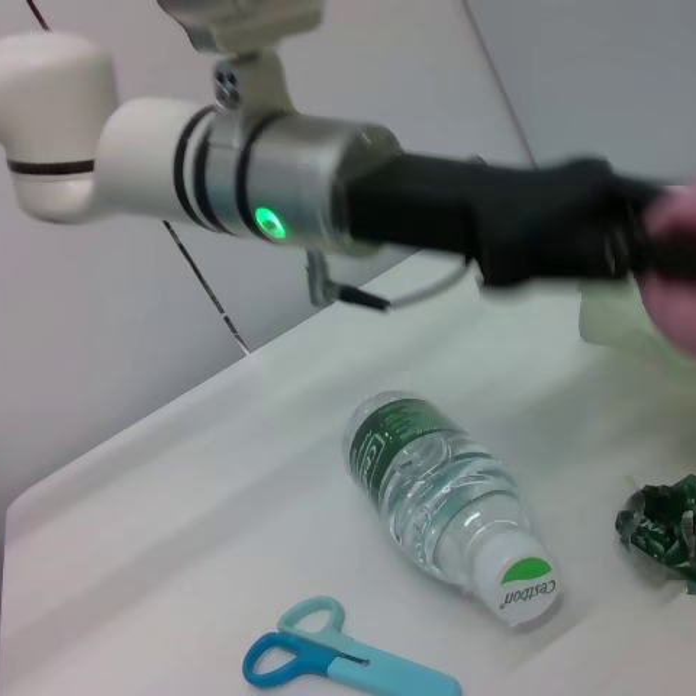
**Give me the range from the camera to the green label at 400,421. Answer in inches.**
Roughly 17.0 inches

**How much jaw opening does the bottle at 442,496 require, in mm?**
Roughly 57 millimetres

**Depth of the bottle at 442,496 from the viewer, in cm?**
Roughly 37.0 centimetres

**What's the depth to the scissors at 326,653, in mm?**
Roughly 387 millimetres

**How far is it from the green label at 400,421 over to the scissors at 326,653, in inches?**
Roughly 4.4 inches

